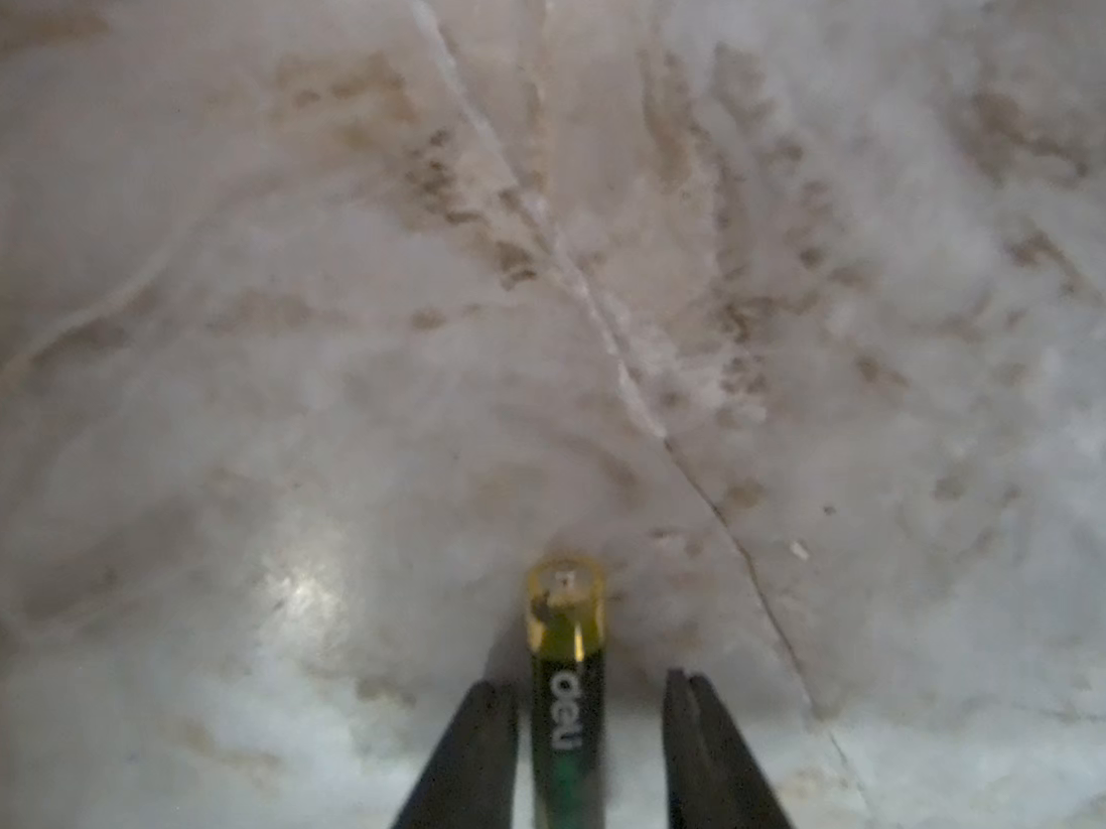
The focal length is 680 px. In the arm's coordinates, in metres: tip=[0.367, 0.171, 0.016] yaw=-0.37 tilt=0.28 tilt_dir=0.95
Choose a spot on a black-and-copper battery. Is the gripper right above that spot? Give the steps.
Black-and-copper battery: pixel (562, 584)
Going straight down, the gripper lands at: (597, 713)
Error right in the image: about -0.004 m
Error up in the image: about 0.020 m
Image right, in the arm's axes = (cos(yaw), sin(yaw)) = (cos(-0.37), sin(-0.37)) = (0.932, -0.362)
Image up, in the arm's axes = (-sin(yaw), cos(yaw)) = (0.362, 0.932)
Move = error right * image right + error up * image up = -0.004 * (0.932, -0.362) + 0.020 * (0.362, 0.932) = (0.004, 0.020) m
Target = tip + move = (0.367, 0.171) + (0.004, 0.020) = (0.371, 0.191) m
Length of the move = sqrt(0.004^2 + 0.020^2) = 0.02040 m
Lined up (within 0.02 m)? 0.02040 >= 0.02, so no
